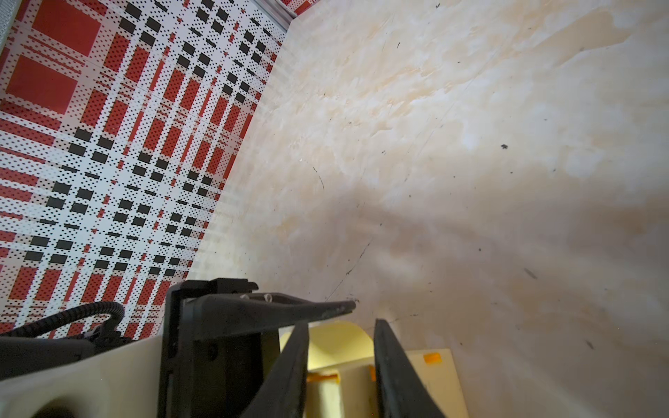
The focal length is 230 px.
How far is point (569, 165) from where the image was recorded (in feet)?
0.428

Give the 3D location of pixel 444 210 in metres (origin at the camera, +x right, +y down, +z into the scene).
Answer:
(0.078, 0.005, 0.174)

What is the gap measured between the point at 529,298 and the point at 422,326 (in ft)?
0.214

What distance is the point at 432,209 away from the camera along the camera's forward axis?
181 mm

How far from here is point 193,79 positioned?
565mm

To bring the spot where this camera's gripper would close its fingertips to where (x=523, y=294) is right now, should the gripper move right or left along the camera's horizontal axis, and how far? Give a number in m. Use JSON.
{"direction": "right", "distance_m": 0.102}

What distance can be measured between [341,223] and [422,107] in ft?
0.428

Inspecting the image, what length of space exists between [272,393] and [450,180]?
0.547ft

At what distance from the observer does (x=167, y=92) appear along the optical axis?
21.33 inches

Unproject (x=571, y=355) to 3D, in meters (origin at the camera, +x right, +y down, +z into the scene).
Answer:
(0.110, 0.067, 0.110)

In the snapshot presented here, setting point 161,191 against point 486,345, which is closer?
point 486,345

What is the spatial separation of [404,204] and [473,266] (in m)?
0.069

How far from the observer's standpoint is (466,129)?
181 mm

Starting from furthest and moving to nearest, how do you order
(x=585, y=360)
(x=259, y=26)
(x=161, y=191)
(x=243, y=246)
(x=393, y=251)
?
(x=259, y=26), (x=161, y=191), (x=243, y=246), (x=393, y=251), (x=585, y=360)

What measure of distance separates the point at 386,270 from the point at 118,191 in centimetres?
63.9

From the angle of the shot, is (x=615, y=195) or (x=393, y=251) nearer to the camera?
(x=615, y=195)

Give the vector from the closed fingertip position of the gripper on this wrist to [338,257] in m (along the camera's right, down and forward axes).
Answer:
(0.000, 0.001, 0.143)

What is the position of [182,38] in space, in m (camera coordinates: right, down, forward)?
(-0.359, -0.353, 0.536)

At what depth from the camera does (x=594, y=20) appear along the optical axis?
0.466 ft

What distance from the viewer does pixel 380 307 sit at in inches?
7.41

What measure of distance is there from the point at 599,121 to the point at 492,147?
0.050 metres

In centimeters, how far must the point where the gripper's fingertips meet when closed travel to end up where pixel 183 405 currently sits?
8.4

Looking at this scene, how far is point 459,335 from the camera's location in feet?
0.474

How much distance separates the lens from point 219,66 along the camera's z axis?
23.18 inches

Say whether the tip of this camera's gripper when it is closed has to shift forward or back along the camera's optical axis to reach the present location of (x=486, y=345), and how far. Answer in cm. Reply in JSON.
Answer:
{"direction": "forward", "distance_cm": 4.0}

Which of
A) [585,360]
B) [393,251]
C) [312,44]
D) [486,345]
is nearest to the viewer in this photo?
[585,360]

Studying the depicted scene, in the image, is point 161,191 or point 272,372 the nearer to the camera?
point 272,372
